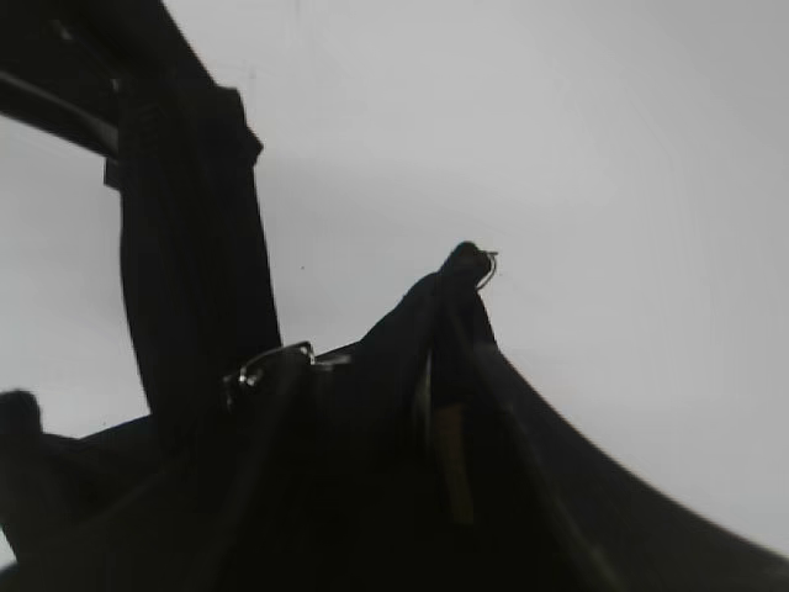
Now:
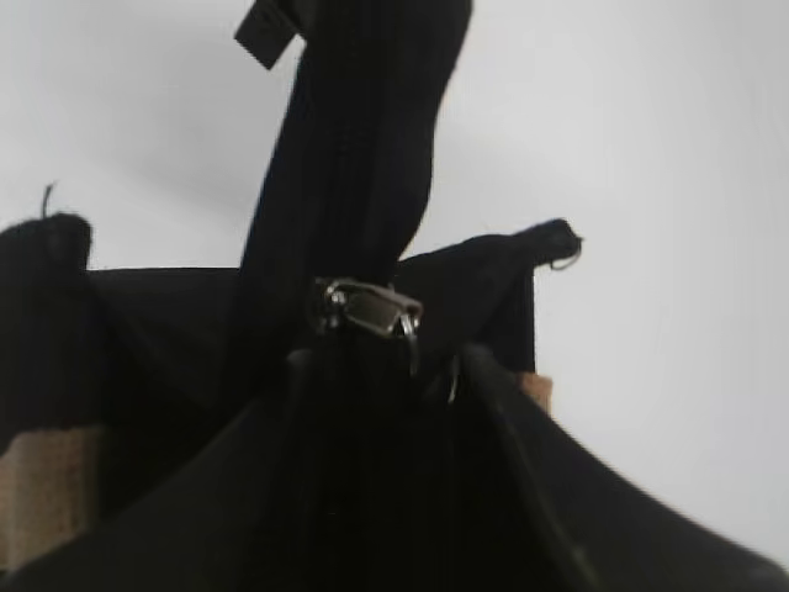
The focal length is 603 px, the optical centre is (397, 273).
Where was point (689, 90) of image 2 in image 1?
[605, 58]
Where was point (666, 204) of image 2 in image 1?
[621, 170]
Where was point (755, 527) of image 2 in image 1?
out of view
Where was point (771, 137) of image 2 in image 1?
[702, 70]
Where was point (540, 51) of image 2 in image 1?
[446, 77]
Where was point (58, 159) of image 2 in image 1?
[19, 345]
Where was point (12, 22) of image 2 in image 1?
out of view
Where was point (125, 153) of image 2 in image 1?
[80, 316]
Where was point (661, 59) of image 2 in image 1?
[566, 41]
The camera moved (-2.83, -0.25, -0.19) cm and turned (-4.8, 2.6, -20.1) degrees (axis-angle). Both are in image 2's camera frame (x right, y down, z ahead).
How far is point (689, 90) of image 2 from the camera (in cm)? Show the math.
Same point in image 1: (605, 58)
Lens distortion: small
Without the rotation = (605, 58) rotated by (4.8, -2.6, 20.1) degrees = (651, 87)
Parallax in x = 651 - 689 = -38 px
Pixels from centre = 651 - 397 = 254 px
Depth = (focal length * move right - pixels from centre * move ahead) / parallax = (603 * (-2.83) - 254 * (-0.19)) / (-38) = (-1706.49 - (-48.26)) / (-38) = -1658.23 / (-38) = 43.6 cm
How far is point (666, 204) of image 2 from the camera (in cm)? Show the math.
Same point in image 1: (621, 170)
Lens distortion: small
Without the rotation = (621, 170) rotated by (4.8, -2.6, 20.1) degrees = (624, 199)
Parallax in x = 624 - 666 = -42 px
Pixels from centre = 624 - 397 = 227 px
Depth = (focal length * move right - pixels from centre * move ahead) / parallax = (603 * (-2.83) - 227 * (-0.19)) / (-42) = (-1706.49 - (-43.13)) / (-42) = -1663.36 / (-42) = 39.6 cm
